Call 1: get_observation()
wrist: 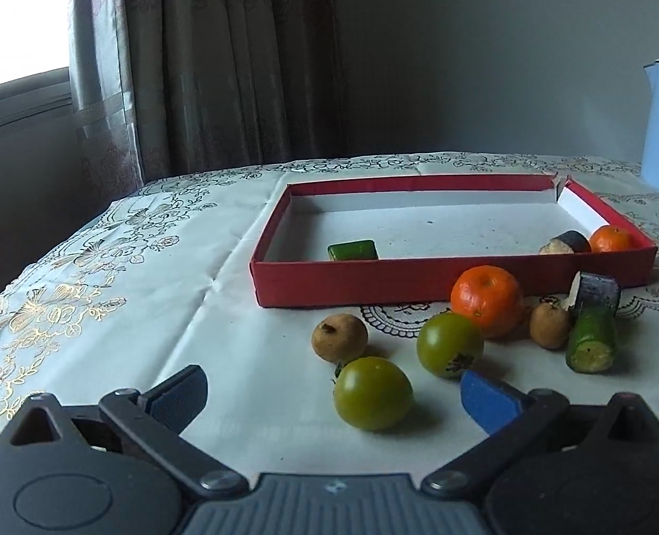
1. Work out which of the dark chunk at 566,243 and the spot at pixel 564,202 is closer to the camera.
the dark chunk at 566,243
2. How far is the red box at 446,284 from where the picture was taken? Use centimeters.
24.0 cm
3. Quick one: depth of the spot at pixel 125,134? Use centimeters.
65.5 cm
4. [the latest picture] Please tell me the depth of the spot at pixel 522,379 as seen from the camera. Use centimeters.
17.9 cm
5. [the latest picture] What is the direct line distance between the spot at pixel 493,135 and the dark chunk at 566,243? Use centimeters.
101.8 cm
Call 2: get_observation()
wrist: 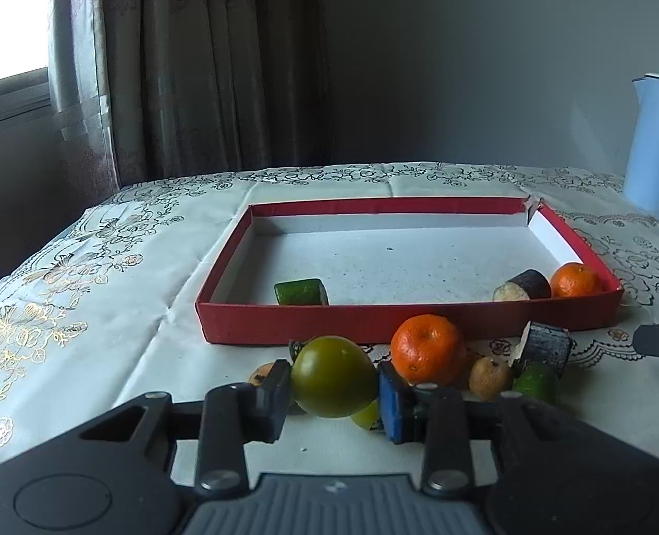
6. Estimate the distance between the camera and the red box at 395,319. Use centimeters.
23.6 cm
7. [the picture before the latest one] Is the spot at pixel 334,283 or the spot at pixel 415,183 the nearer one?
the spot at pixel 334,283
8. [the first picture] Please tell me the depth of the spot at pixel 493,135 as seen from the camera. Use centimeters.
110.6 cm
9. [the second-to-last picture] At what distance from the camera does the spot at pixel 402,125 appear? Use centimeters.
124.1 cm
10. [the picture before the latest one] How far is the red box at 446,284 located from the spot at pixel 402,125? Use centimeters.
112.8 cm
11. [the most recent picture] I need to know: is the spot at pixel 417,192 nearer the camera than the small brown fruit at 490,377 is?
no
